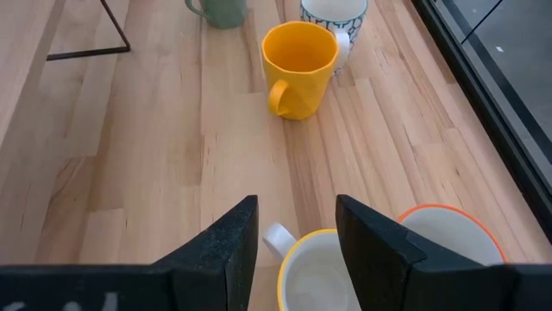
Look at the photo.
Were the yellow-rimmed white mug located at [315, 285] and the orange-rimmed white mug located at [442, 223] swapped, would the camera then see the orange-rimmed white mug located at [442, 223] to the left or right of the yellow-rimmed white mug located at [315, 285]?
left
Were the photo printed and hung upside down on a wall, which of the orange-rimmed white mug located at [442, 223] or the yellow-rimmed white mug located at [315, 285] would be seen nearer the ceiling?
the yellow-rimmed white mug
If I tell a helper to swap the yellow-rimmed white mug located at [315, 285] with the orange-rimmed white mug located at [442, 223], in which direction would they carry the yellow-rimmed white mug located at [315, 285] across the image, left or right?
right
